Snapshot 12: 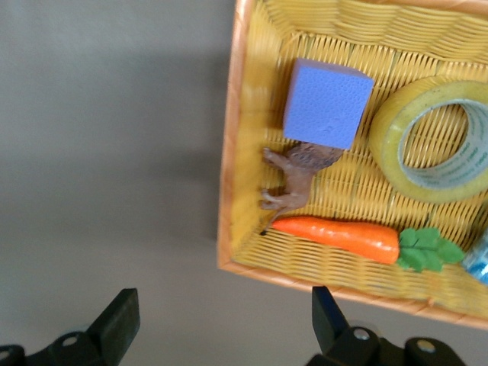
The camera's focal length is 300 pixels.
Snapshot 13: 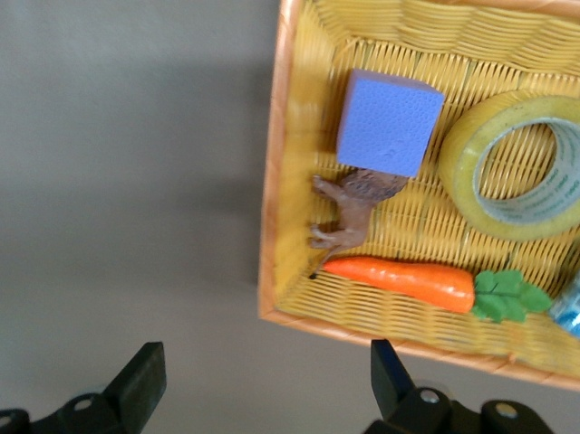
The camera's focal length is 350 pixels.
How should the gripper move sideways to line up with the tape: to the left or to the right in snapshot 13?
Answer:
right
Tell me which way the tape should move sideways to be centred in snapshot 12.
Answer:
left
